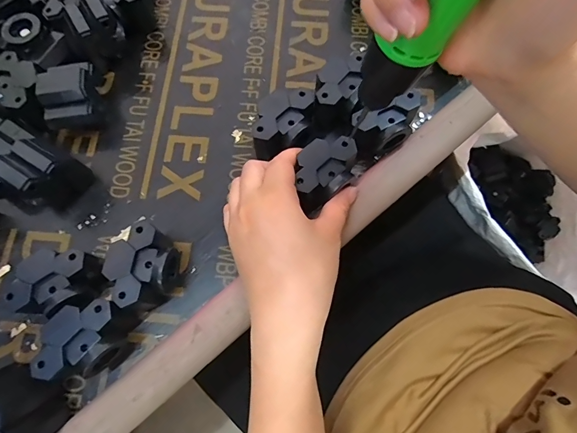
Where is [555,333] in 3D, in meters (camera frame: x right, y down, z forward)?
(0.218, 0.096, 0.292)

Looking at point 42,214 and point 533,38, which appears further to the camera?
point 42,214

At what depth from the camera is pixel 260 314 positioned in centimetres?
22.2

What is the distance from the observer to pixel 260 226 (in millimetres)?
224

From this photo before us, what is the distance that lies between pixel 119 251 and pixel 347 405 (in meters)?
0.22

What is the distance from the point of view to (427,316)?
0.31m

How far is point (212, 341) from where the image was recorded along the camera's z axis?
9.87 inches

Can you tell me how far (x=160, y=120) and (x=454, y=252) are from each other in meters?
0.35

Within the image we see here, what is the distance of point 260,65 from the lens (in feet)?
1.10

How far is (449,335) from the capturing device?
0.983 feet

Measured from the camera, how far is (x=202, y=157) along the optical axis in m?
0.31

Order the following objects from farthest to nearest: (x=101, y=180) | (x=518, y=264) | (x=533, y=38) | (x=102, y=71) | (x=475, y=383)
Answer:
1. (x=518, y=264)
2. (x=102, y=71)
3. (x=101, y=180)
4. (x=475, y=383)
5. (x=533, y=38)

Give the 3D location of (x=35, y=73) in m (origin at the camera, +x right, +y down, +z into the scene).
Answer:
(-0.206, -0.117, 0.291)

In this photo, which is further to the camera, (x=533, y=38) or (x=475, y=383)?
(x=475, y=383)

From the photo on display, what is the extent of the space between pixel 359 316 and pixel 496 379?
0.598ft

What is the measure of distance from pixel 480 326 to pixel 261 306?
0.20 m

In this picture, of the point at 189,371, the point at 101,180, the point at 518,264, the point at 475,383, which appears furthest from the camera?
the point at 518,264

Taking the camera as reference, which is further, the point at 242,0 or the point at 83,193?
the point at 242,0

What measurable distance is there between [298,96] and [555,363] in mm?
279

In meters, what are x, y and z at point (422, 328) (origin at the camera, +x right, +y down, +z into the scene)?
(0.115, 0.096, 0.306)

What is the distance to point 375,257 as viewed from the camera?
17.30 inches

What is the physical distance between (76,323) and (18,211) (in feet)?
0.42

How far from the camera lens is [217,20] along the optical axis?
35.1 centimetres
